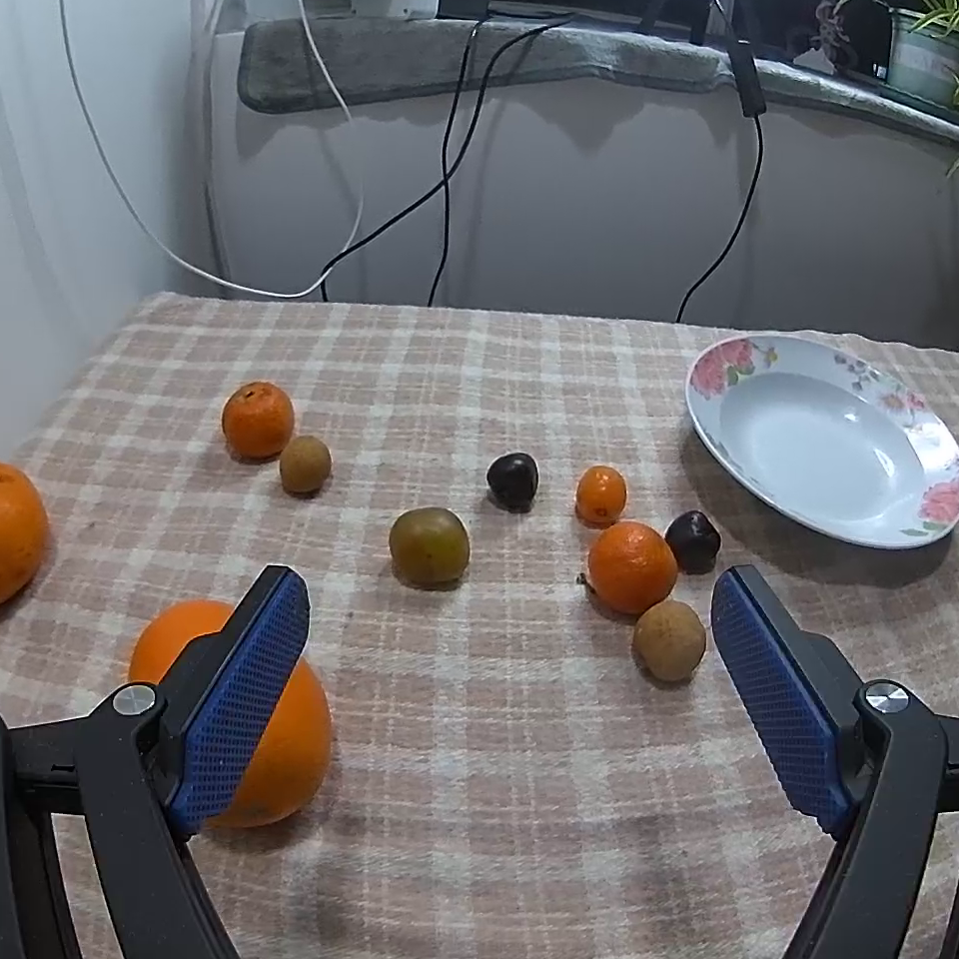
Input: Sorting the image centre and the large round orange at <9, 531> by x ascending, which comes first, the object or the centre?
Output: The object
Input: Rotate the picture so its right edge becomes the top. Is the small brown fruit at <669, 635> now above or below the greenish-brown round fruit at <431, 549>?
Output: Above
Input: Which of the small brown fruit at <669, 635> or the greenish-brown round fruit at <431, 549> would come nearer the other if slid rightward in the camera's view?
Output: The greenish-brown round fruit
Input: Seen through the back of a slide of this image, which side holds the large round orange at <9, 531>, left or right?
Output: Right
